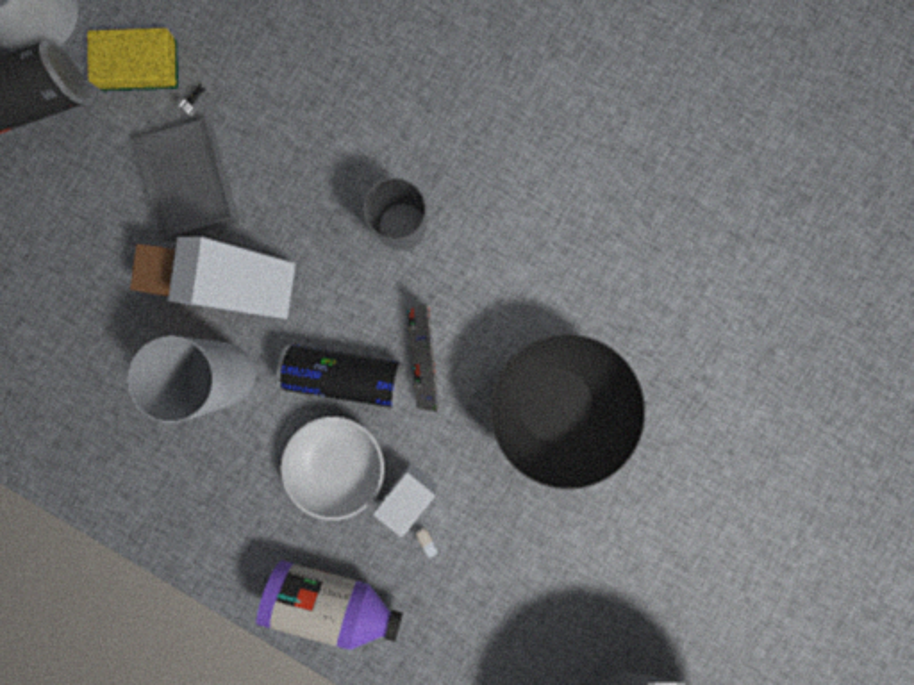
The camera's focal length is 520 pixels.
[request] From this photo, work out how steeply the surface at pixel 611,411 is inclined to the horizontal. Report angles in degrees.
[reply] 48
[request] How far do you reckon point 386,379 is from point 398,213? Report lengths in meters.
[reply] 0.199
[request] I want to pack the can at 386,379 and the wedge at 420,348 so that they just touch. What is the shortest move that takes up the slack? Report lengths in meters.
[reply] 0.012
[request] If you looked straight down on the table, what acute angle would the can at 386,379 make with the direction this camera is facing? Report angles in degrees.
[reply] 80
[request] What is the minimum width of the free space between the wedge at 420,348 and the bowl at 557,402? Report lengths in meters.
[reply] 0.056
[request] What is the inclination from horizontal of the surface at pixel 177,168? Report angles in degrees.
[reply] 0
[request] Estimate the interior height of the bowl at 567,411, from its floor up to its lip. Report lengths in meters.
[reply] 0.067
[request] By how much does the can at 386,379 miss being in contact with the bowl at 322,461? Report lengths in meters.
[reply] 0.020
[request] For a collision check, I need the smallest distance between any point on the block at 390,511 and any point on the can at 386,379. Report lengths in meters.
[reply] 0.069
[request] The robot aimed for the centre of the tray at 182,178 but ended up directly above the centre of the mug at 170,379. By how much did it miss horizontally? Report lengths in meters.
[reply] 0.231
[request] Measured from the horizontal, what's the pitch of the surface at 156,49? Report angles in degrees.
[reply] 1
